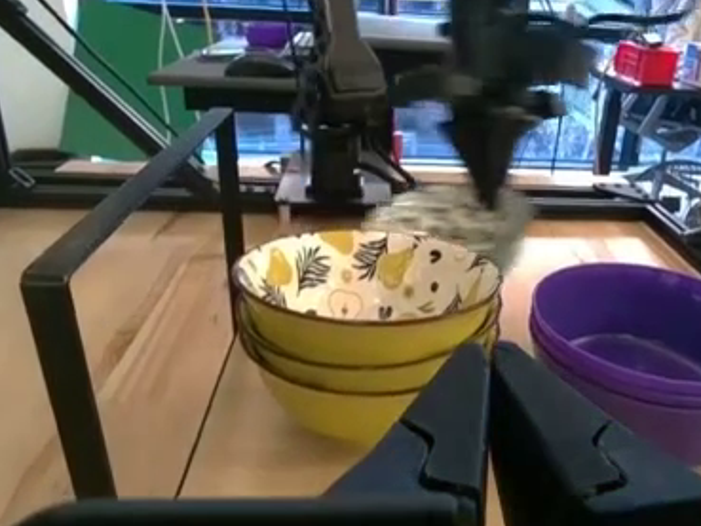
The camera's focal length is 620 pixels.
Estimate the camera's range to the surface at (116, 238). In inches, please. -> Around 25.0 inches
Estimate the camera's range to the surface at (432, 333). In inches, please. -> Around 9.4 inches
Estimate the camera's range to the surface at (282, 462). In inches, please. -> Around 11.2 inches
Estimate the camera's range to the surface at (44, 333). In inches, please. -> Around 6.3 inches
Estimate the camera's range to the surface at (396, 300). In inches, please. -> Around 13.1 inches
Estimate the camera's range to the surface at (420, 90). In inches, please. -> Around 16.6 inches
